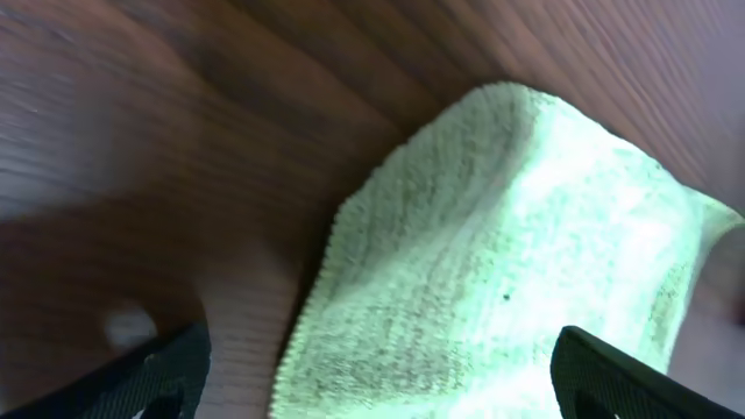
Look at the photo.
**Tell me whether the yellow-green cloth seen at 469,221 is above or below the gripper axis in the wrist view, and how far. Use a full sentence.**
In end-effector coordinates, the vertical delta from the gripper's pointing axis to the yellow-green cloth seen at 469,221 is 0.3 inches up.

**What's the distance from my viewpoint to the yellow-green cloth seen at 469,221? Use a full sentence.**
Seen from the camera, the yellow-green cloth seen at 469,221 lies at a depth of 5.4 inches.

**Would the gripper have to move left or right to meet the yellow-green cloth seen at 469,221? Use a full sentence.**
Relative to the gripper, the yellow-green cloth seen at 469,221 is on the right.

